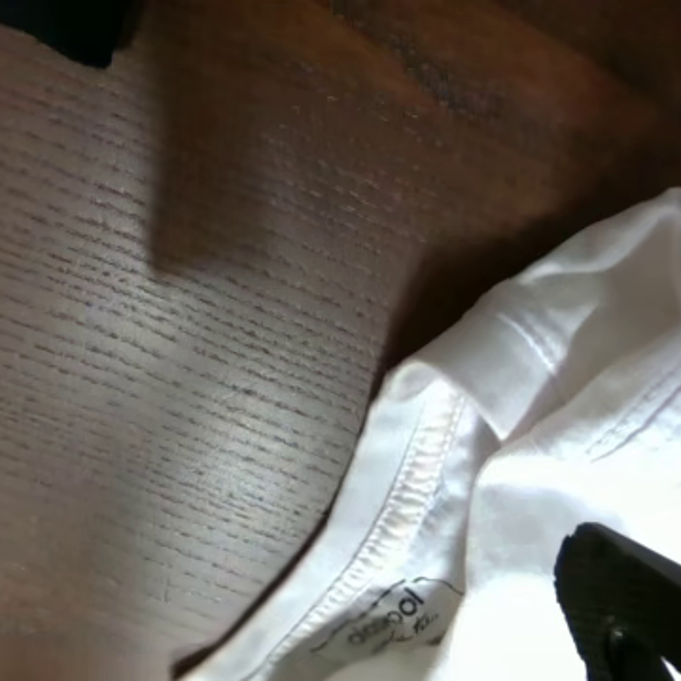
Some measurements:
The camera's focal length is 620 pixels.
how much do i slide the jaws over and up or down so they're lined up on the label at (390, 615)
Measure in millimeters. Just the number. Count right and down as positive. -> +35, +78
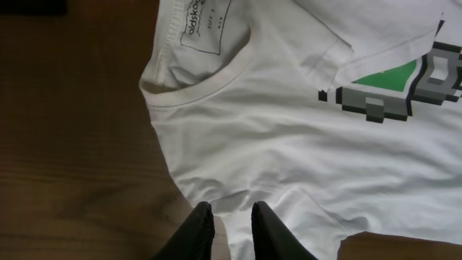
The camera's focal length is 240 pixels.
how much do i slide the jaws over and up or down so they're lined up on the collar at (198, 91)
Measure in millimeters. Just the number. Count right and down as positive. -> -30, -8
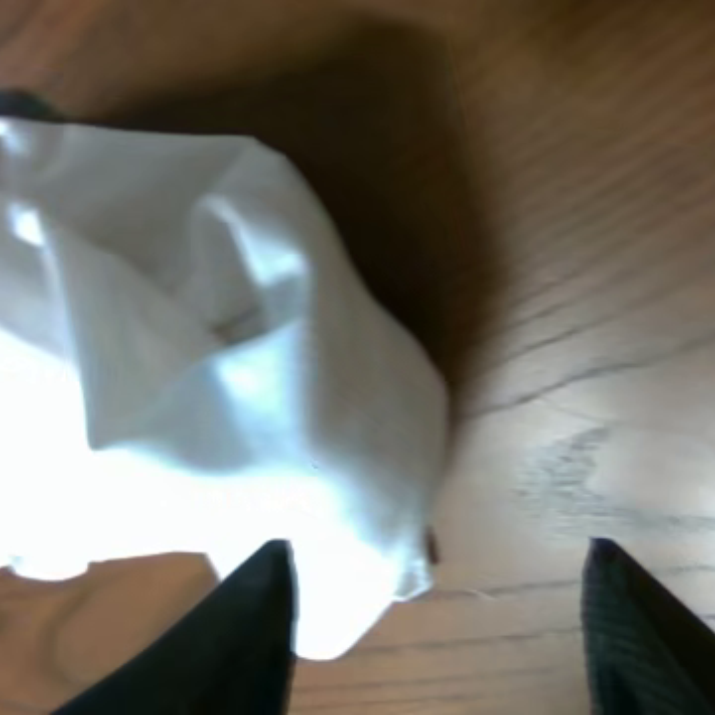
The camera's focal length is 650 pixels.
how much do i slide the jaws over and up or down so they're lined up on the shirt at (108, 358)
Measure in millimeters. Just the number. Positive means right and down. -> -73, -12
